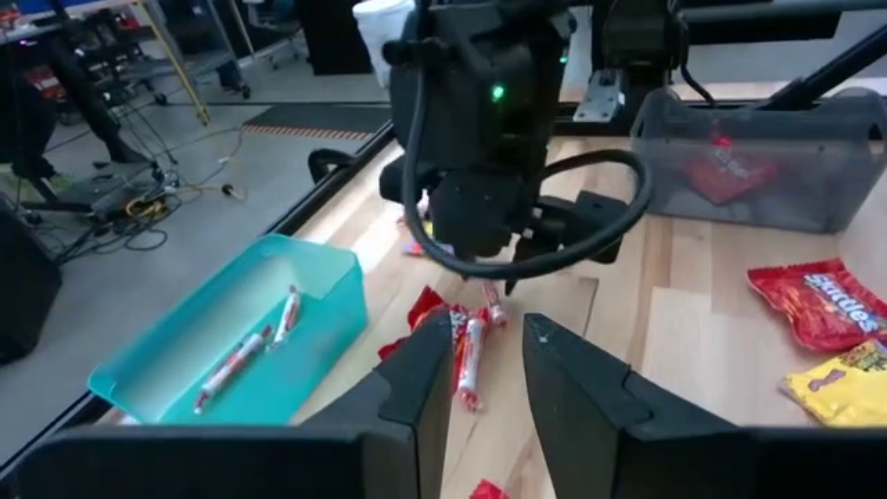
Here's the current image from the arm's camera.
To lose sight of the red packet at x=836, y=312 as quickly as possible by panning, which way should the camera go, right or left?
Left.
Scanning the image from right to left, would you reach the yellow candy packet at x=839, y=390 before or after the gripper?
Before.
